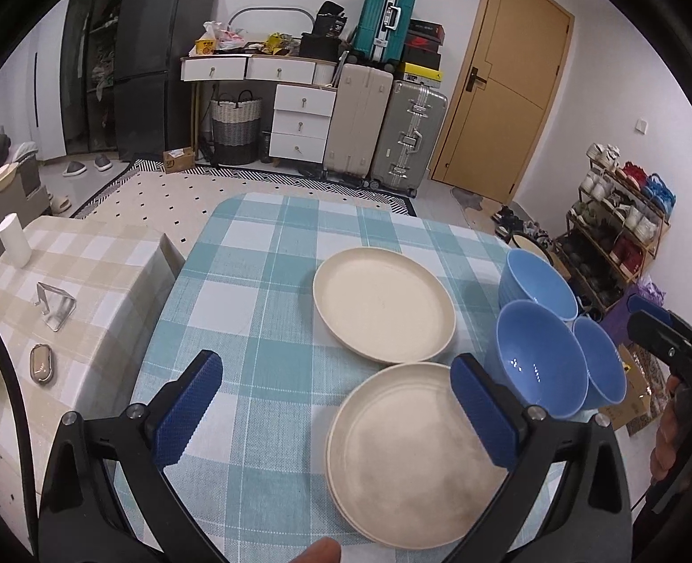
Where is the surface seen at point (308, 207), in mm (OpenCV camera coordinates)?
(-85, -172, 612)

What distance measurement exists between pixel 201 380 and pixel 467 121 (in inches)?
114.04

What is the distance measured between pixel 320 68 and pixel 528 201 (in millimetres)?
2637

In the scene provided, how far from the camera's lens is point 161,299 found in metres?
0.580

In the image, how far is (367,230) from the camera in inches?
23.44

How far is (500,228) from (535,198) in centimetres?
101.7

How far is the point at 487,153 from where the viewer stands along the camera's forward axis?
2.368 metres

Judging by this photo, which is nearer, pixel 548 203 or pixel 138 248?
pixel 138 248

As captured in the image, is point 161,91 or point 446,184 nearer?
point 161,91

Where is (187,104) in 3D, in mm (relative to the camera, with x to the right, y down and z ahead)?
(-1283, -1436, 1598)

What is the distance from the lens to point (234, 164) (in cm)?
188.3

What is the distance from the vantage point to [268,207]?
1.893 feet

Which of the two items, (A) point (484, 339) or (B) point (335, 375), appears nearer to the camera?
(B) point (335, 375)

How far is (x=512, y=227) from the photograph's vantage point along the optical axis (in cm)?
209.9

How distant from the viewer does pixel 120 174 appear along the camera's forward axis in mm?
1532

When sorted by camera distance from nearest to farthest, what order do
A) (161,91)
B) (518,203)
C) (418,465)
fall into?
(418,465), (161,91), (518,203)

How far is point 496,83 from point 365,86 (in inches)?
59.17

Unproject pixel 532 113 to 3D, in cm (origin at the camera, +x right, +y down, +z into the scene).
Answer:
(201.1, -175.1, 196.9)

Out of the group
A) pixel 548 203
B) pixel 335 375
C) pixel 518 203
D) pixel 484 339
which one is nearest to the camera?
pixel 335 375

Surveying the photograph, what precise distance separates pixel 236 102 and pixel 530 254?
6.540 ft

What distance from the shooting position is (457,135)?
2267 millimetres

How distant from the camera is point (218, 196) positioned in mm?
1541

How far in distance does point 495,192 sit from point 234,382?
3.221 m
